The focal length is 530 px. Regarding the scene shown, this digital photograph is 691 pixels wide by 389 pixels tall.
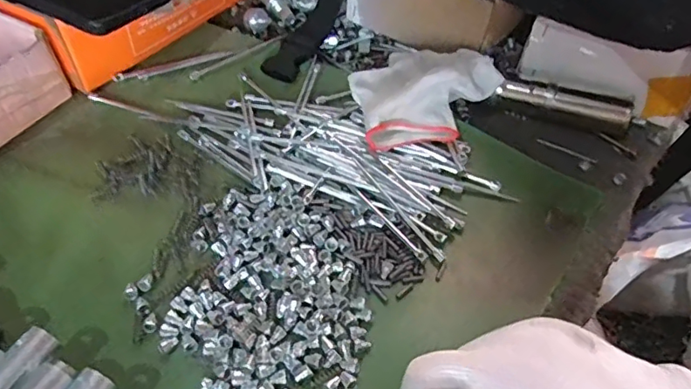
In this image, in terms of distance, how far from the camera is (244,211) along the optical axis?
0.34 m

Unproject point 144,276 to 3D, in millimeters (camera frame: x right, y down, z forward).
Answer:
(-115, 47, 306)

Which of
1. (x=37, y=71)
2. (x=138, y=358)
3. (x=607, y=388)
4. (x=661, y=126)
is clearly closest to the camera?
(x=607, y=388)

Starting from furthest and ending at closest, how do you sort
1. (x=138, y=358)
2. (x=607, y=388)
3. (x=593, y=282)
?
(x=593, y=282) → (x=138, y=358) → (x=607, y=388)

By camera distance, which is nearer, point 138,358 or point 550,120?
point 138,358

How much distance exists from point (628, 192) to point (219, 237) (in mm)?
276

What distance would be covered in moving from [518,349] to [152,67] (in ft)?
1.15

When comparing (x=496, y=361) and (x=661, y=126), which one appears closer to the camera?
(x=496, y=361)

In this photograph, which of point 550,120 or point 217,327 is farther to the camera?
point 550,120

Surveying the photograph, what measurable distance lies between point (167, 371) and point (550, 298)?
0.22 metres

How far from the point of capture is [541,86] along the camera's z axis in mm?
398

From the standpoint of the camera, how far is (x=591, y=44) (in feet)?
1.25

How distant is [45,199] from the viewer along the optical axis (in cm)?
34.2

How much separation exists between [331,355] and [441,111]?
18.6 centimetres

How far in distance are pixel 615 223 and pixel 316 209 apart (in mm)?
196

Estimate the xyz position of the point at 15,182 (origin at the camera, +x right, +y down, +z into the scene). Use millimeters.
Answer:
(-215, -8, 348)

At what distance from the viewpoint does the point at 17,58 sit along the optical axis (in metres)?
0.35

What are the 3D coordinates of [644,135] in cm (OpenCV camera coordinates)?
(22.2, -4.4, 39.7)

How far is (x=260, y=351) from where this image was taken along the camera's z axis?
0.28 metres

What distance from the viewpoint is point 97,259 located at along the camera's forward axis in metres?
0.32

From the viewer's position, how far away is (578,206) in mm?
352

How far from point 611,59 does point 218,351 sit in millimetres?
329

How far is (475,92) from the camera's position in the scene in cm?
37.6
